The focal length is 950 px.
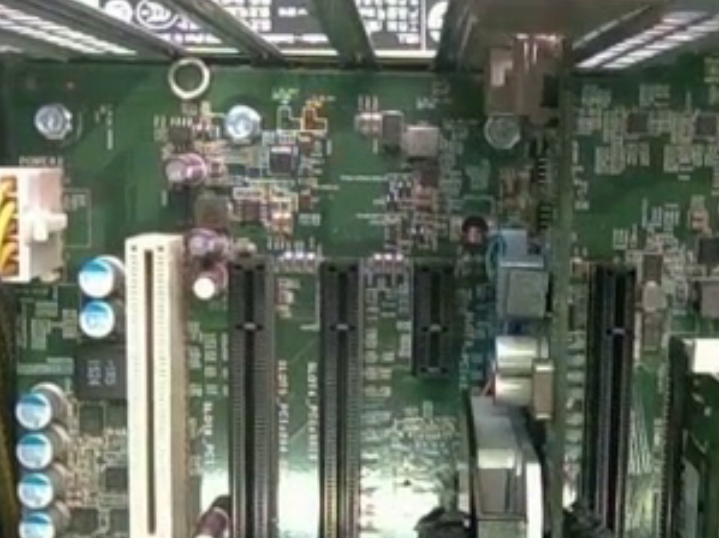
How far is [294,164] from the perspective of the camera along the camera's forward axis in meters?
0.215

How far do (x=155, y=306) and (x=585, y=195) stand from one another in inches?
3.86

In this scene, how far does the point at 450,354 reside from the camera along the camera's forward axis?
0.216 metres

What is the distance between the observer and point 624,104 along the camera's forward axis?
21.0cm

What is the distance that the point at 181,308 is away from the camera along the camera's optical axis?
215mm

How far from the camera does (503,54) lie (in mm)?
187

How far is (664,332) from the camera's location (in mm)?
214

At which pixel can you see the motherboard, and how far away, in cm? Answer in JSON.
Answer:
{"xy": [417, 181], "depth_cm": 21.4}

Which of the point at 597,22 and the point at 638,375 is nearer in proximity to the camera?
the point at 597,22

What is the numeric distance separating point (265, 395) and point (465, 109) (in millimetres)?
80

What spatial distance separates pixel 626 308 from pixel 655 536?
5.7cm

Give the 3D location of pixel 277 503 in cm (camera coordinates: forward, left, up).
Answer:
(22.4, 1.9, -5.4)

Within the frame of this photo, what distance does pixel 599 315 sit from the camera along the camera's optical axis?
0.212 meters

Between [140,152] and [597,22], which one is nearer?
[597,22]

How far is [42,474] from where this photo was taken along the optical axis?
22.0 centimetres

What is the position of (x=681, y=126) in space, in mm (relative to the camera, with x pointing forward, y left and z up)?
(209, -74, 33)

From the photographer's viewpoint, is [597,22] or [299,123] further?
[299,123]

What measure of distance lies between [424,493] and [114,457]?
7.2cm
